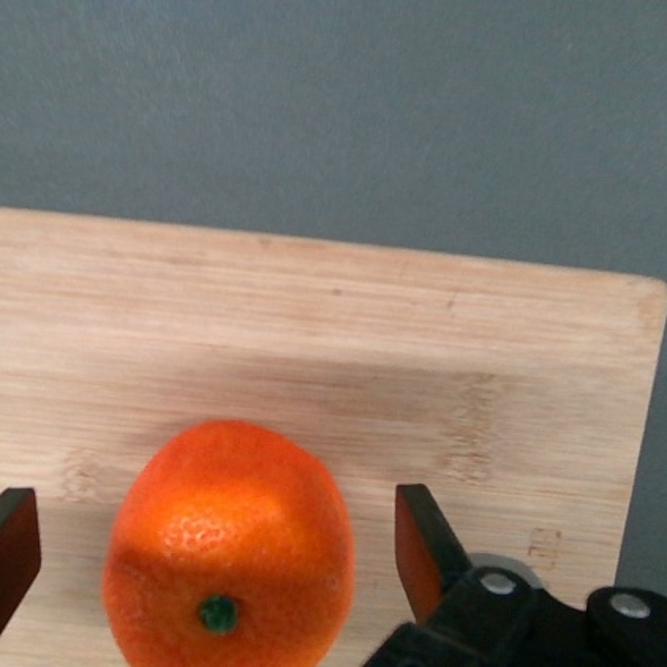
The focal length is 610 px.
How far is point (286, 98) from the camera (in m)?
0.196
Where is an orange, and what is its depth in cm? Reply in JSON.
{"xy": [229, 565], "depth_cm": 14.2}
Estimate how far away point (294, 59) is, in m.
0.194
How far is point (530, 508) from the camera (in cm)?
19.8
